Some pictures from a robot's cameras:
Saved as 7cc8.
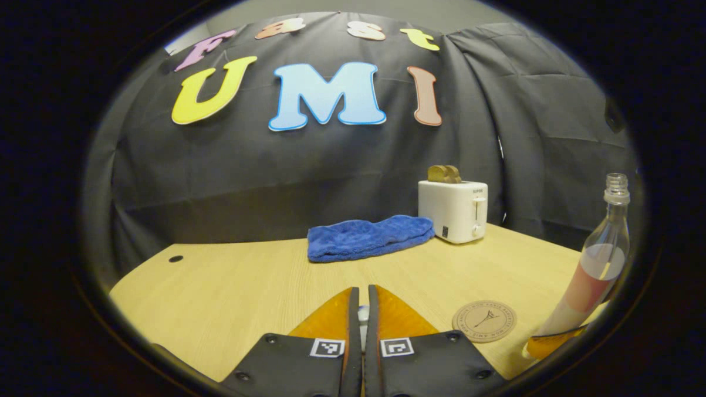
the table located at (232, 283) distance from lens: 11 in
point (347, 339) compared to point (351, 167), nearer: Point (347, 339)
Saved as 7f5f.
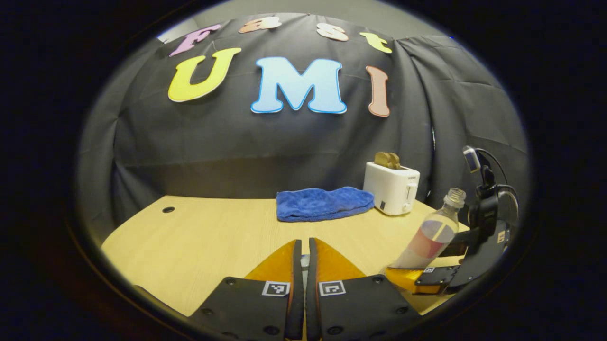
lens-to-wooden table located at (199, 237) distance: 12 in
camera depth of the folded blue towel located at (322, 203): 19 in
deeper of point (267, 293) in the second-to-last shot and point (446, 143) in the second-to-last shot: Point (446, 143) in the second-to-last shot
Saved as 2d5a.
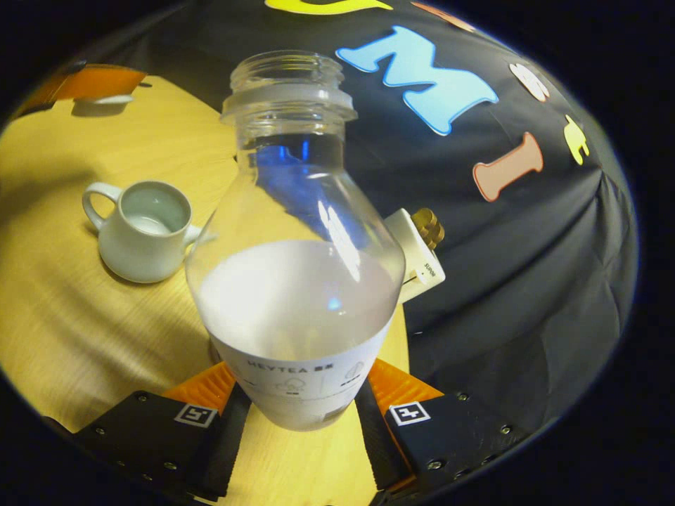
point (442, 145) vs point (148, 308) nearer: Point (148, 308)
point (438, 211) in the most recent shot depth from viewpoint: 20 in
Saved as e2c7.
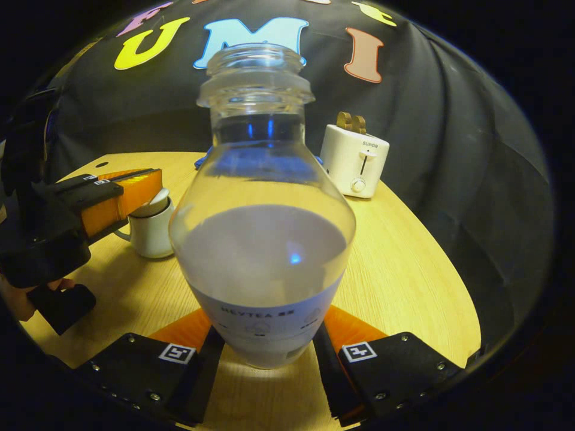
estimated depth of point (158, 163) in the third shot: 8 in
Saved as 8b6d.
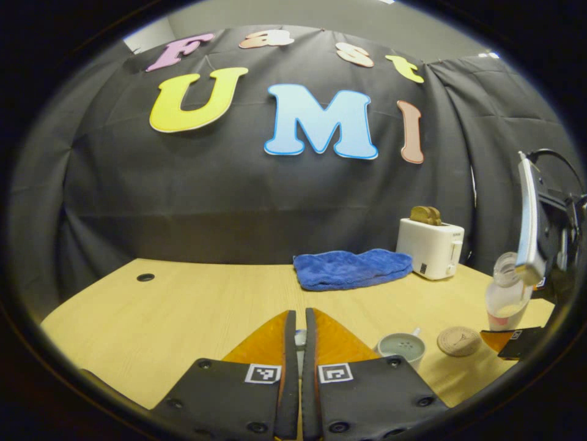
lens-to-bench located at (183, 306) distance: 12 in
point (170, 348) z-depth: 7 in
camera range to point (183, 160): 20 in
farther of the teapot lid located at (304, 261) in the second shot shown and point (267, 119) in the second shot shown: Point (267, 119) in the second shot shown
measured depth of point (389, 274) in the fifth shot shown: 18 in
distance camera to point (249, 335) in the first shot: 6 in
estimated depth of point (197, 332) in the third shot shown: 6 in
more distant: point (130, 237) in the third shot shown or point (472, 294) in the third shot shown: Point (472, 294) in the third shot shown
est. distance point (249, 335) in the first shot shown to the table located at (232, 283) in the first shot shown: 6 in
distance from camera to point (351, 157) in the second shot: 24 in
